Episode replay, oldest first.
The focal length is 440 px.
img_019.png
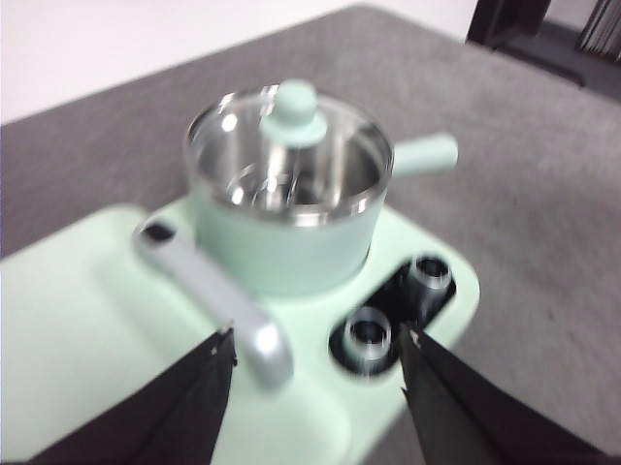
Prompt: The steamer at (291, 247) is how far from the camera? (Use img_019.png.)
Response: 0.297 m

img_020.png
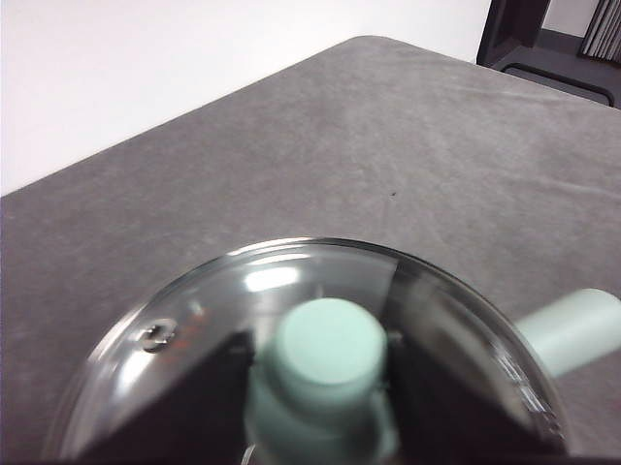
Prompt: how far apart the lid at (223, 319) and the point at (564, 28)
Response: 3.341 m

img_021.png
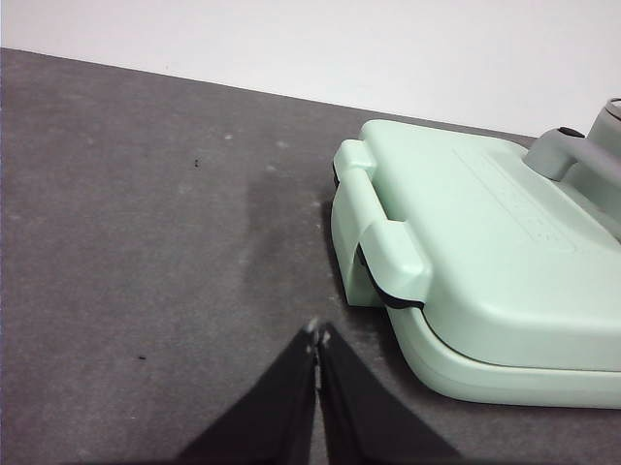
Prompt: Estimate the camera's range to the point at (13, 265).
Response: 0.283 m

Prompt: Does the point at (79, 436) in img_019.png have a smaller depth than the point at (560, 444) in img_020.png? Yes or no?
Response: yes

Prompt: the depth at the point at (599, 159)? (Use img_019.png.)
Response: 0.629 m

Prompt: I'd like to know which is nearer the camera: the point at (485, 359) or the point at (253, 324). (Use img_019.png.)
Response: the point at (253, 324)

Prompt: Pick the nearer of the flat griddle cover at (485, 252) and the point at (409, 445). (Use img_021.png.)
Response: the point at (409, 445)

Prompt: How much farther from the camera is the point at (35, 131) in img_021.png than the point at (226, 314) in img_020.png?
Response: 0.266 m

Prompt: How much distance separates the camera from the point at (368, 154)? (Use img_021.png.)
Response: 0.343 m

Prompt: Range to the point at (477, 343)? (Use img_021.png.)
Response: 0.209 m

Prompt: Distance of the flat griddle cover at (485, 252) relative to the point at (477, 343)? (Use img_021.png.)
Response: 0.054 m

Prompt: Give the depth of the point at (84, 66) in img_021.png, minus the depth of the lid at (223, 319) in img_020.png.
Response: 0.456 m

